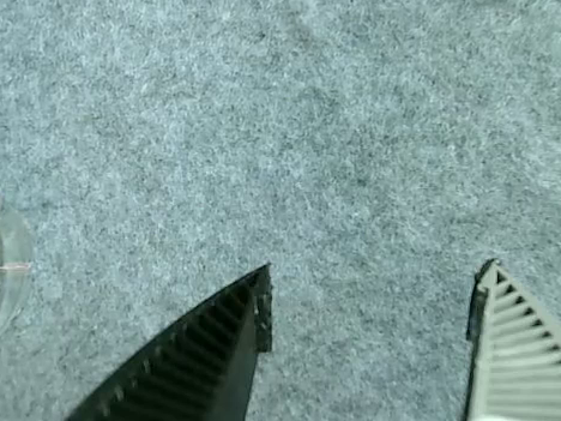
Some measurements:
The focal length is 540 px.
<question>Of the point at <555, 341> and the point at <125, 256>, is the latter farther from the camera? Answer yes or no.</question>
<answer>Yes</answer>
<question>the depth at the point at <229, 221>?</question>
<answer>176 millimetres</answer>
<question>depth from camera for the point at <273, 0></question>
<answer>185 millimetres</answer>
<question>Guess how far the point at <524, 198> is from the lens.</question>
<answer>159 millimetres</answer>
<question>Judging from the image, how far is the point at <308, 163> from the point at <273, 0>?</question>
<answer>59 millimetres</answer>
